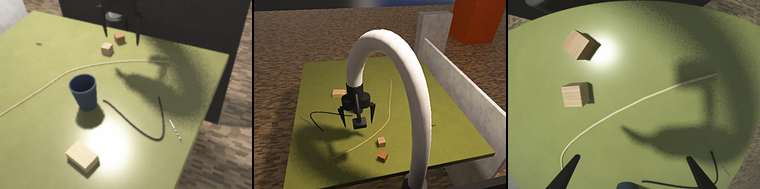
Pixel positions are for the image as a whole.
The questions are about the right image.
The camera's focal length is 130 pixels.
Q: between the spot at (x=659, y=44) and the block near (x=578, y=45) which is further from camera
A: The spot at (x=659, y=44).
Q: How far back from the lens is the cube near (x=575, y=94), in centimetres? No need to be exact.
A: 17 cm.
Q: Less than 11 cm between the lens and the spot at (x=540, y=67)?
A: No.
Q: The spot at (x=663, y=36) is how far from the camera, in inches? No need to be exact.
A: 7 in.
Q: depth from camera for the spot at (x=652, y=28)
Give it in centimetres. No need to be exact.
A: 17 cm.
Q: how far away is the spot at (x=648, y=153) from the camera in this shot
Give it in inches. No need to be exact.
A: 9 in.
